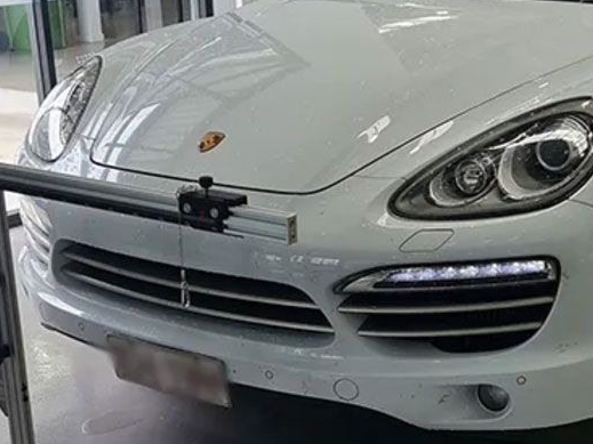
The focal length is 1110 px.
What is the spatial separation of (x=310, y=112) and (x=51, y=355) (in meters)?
1.51

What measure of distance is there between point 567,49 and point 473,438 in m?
0.94

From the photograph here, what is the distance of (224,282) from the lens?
210 cm

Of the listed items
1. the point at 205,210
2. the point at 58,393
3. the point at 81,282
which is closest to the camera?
the point at 205,210

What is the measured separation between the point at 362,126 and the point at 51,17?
3235 mm

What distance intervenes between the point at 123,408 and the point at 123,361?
739 millimetres

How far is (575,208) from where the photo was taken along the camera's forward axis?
1.93 m

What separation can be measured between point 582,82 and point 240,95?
27.5 inches

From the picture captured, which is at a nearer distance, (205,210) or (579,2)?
(205,210)

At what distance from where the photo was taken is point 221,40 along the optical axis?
8.95 ft

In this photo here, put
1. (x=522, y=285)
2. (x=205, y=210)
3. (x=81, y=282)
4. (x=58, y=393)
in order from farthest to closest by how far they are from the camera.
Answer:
(x=58, y=393) > (x=81, y=282) > (x=522, y=285) > (x=205, y=210)

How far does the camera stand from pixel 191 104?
2.35 m

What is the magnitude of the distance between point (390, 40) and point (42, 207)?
2.78 feet

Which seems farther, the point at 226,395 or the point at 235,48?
the point at 235,48

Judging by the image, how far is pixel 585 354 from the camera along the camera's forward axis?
1961 millimetres

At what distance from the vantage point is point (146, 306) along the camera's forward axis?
2.23 metres

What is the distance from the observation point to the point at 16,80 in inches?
221

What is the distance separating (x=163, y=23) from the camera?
5.78 meters

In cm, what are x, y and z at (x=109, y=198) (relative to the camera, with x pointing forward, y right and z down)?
(151, -25, -3)

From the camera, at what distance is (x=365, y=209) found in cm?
197

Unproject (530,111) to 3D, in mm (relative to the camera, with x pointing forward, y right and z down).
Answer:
(2077, 441, -208)

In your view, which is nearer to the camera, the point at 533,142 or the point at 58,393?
the point at 533,142

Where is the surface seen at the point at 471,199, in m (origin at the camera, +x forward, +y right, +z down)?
(1.98, 0.31, -0.04)
